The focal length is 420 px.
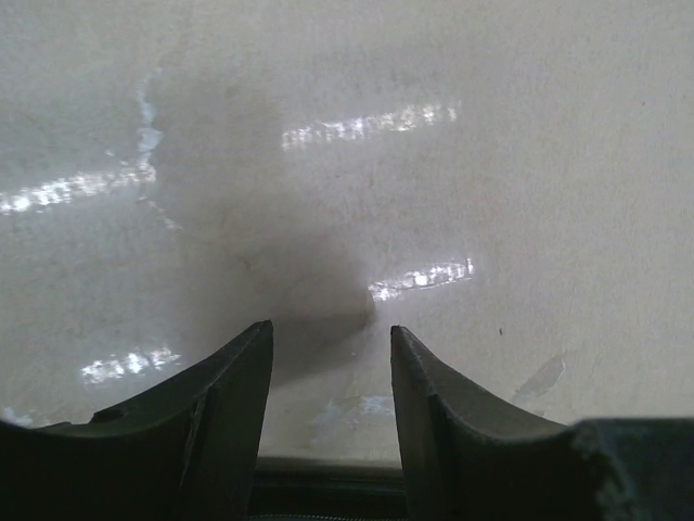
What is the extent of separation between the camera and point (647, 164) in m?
0.178

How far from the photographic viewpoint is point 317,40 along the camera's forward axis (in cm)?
13.4

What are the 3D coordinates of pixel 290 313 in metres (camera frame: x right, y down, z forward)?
(-0.023, 0.018, 0.154)

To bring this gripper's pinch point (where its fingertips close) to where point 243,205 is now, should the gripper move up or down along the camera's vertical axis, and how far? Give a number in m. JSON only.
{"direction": "up", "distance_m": 0.044}

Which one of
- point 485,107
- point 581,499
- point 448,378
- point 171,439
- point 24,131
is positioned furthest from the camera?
point 485,107

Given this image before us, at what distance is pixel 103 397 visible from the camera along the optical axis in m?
0.144

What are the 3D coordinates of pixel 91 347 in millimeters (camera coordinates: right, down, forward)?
(-87, 28, 139)

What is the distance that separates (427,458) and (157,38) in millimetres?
133

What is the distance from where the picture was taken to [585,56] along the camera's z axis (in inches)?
6.26

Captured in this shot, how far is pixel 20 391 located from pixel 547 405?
210 mm

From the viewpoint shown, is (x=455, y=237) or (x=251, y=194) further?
(x=455, y=237)

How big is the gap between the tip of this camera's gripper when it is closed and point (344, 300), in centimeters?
1.5

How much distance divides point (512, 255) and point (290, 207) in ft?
0.302

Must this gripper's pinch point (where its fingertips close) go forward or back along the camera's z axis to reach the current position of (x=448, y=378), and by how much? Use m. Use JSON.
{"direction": "back", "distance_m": 0.052}

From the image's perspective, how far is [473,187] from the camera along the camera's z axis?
0.160m

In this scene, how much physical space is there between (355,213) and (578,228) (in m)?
0.098

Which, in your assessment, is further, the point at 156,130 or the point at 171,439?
the point at 156,130

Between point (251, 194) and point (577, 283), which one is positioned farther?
point (577, 283)

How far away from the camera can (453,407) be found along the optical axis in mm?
79

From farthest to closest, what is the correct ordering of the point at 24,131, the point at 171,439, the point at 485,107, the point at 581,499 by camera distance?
the point at 485,107 > the point at 24,131 > the point at 171,439 > the point at 581,499

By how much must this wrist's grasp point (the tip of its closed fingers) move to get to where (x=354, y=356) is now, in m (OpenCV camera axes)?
(0.008, 0.012, 0.016)

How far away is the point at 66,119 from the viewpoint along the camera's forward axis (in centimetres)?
12.2

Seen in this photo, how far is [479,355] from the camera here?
0.180 meters

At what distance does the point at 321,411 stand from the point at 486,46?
0.489 ft

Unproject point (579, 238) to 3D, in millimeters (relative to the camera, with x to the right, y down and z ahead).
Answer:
(96, -11, 178)

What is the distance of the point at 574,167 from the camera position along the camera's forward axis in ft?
0.556
